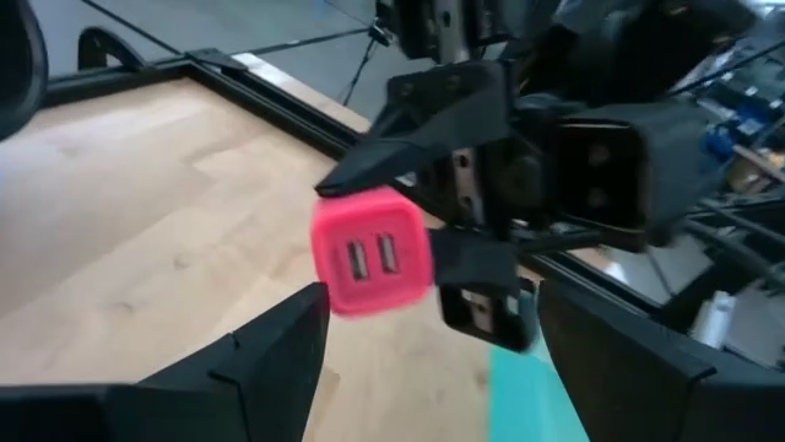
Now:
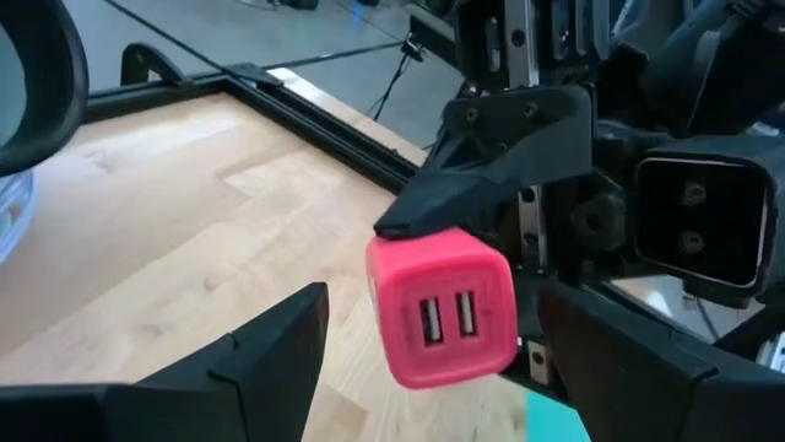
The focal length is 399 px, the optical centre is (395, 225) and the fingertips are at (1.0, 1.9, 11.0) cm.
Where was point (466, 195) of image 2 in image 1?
[394, 158]
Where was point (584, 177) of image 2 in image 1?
[506, 143]
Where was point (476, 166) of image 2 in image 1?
[407, 134]
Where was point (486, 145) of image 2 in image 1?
[421, 116]
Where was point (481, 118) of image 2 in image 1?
[416, 92]
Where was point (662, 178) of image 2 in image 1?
[573, 142]
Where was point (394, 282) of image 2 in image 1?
[324, 229]
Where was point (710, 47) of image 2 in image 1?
[614, 27]
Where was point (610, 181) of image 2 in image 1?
[530, 145]
